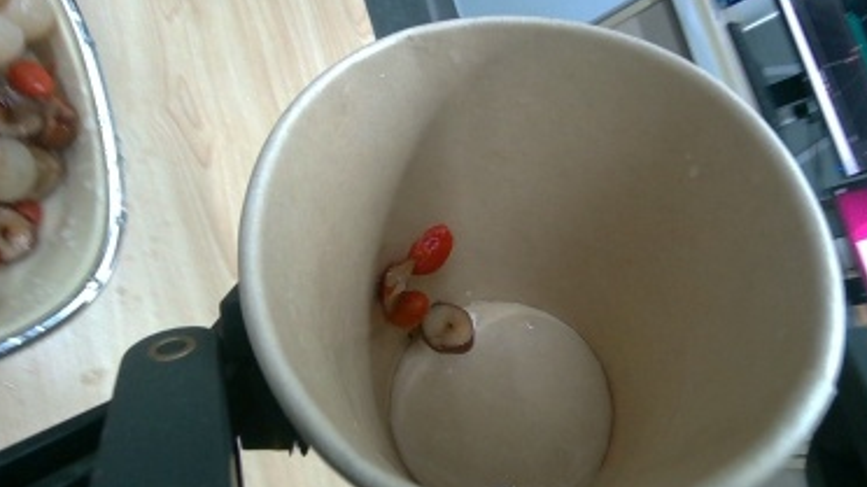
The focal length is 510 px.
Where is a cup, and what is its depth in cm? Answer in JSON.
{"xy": [614, 166], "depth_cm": 10.6}
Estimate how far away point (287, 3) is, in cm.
40.2
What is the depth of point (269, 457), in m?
0.29
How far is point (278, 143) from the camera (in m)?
0.07
